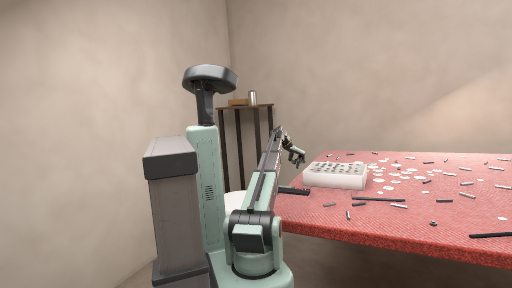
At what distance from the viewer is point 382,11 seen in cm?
253.3

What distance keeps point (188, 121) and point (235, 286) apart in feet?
6.85

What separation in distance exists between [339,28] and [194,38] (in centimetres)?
151.7

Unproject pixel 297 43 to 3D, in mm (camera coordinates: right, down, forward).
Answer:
(468, -1133, 2943)

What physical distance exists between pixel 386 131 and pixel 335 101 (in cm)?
60.9

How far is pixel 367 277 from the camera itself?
1.87m

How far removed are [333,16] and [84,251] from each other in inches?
118.22

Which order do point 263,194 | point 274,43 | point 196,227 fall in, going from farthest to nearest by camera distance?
point 274,43, point 263,194, point 196,227

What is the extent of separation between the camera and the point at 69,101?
165.5 centimetres

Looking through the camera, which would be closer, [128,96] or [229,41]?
[128,96]

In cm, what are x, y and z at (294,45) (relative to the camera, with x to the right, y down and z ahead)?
(43.7, -111.7, 296.1)

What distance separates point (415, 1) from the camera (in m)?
2.41

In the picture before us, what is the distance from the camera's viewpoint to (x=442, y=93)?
2.44m

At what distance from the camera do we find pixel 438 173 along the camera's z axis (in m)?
1.70

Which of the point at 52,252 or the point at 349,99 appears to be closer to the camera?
the point at 52,252

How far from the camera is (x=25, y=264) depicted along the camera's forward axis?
1.46m

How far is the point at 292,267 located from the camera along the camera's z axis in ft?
6.68

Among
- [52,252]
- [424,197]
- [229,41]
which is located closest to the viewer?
[424,197]

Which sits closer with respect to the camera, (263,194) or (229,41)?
(263,194)

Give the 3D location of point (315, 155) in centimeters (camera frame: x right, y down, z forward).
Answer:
(70.3, 13.6, 308.3)

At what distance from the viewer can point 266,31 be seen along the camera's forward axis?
121.07 inches

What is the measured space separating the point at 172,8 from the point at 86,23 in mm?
906

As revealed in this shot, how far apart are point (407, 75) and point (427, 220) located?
1.89m
